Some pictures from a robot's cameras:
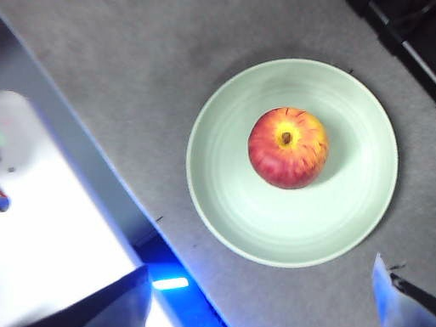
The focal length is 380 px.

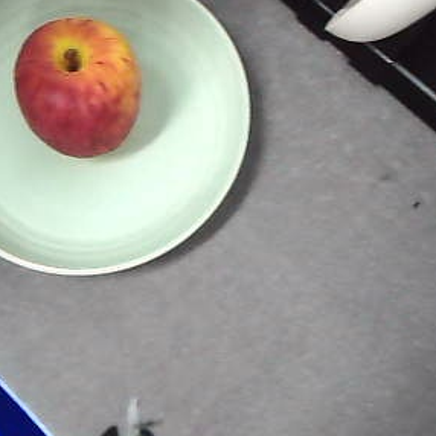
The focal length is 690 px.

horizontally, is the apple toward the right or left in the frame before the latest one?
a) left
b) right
b
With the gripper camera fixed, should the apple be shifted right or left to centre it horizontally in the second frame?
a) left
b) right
b
